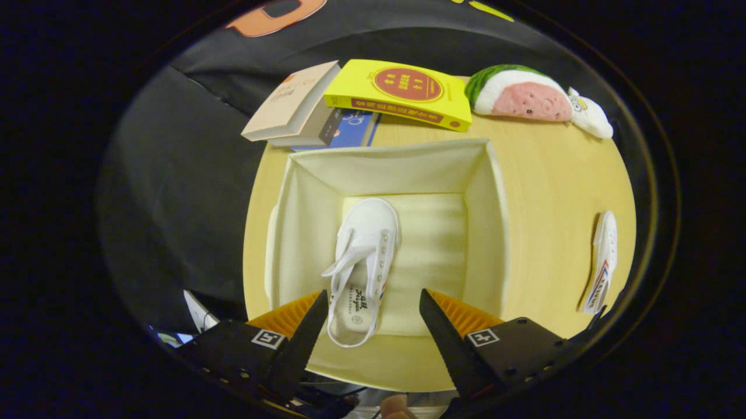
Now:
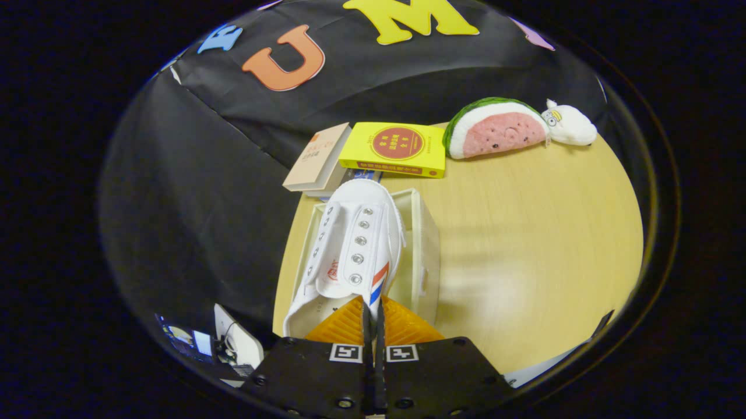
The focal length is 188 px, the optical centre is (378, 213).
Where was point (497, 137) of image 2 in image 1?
[534, 104]
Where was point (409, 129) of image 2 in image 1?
[422, 73]
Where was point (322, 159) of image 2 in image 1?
[298, 98]
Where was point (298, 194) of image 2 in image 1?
[262, 144]
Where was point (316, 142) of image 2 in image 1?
[291, 81]
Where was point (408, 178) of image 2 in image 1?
[419, 126]
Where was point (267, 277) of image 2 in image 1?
[231, 252]
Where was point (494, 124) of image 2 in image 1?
[534, 90]
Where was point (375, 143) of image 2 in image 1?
[377, 80]
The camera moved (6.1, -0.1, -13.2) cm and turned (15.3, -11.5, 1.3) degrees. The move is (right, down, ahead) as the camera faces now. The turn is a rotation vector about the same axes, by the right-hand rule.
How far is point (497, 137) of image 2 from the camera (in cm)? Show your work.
Same point in image 1: (534, 104)
Lens distortion: too large to triangulate
Depth by eye ≈ 32.2 cm
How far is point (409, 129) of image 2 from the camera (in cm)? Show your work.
Same point in image 1: (422, 73)
Lens distortion: too large to triangulate
Depth by eye ≈ 46.4 cm
